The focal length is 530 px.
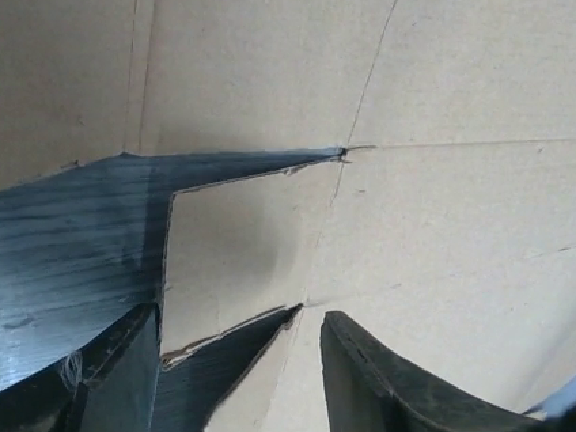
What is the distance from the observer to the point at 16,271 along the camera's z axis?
118 millimetres

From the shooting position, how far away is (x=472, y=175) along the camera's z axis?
0.632ft

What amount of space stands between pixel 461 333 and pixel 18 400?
23.2cm

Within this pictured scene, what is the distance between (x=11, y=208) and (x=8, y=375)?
0.053 m

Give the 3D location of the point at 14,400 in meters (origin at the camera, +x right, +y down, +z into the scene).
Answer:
(-0.042, 0.028, 0.076)

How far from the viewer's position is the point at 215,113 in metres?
0.124

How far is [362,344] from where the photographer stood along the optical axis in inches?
4.38

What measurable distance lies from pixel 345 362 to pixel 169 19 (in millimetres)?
78

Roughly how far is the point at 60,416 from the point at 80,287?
0.213 ft

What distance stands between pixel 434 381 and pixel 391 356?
13mm

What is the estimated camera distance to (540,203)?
23.2cm

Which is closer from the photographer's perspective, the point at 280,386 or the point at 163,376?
the point at 163,376

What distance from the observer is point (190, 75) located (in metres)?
0.115

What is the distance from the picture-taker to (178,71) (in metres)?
0.113

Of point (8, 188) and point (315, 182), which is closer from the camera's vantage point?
point (8, 188)

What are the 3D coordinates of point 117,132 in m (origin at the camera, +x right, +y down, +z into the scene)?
(-0.037, -0.018, 0.114)

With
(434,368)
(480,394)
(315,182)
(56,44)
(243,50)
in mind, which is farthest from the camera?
(480,394)

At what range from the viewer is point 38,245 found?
11.8 cm

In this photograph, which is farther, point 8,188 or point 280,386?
point 280,386

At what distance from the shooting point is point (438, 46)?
149 mm

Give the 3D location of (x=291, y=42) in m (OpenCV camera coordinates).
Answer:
(0.001, -0.039, 0.124)

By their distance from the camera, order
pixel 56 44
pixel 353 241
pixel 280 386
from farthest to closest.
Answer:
1. pixel 280 386
2. pixel 353 241
3. pixel 56 44

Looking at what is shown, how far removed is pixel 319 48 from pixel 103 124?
54 mm
